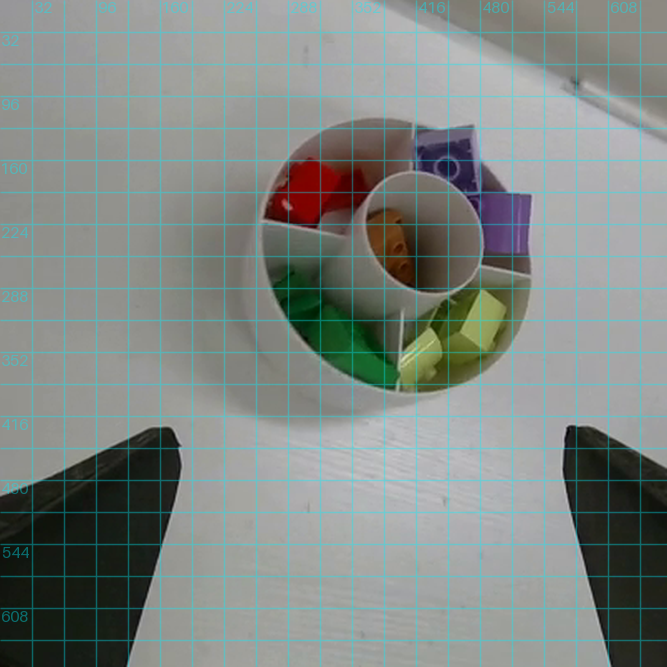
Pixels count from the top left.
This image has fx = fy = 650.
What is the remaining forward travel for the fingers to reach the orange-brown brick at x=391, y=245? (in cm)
Approximately 17.9 cm.
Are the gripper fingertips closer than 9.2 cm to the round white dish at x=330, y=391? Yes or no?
No.
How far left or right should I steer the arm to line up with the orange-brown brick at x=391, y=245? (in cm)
Right 0.6 cm.
